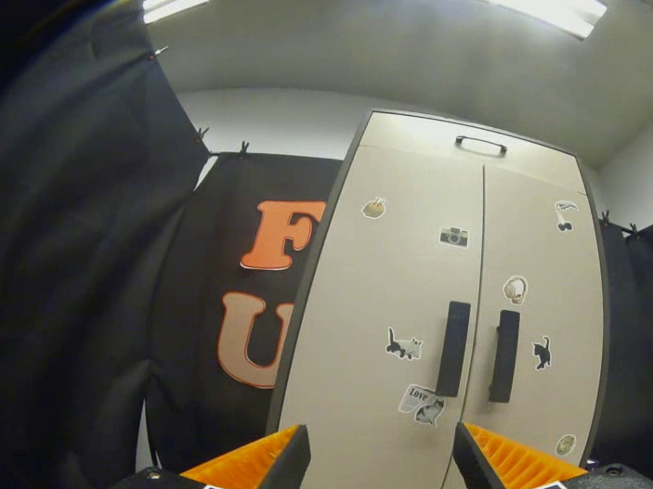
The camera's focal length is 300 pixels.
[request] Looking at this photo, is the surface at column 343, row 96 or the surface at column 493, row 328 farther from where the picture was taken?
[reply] the surface at column 343, row 96
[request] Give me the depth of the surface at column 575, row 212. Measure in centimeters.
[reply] 41.3 centimeters
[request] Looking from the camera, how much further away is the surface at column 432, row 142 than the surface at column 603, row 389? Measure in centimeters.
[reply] 31.4 centimeters
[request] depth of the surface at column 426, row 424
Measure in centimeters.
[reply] 29.6 centimeters
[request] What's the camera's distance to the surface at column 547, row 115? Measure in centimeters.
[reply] 140.8 centimeters
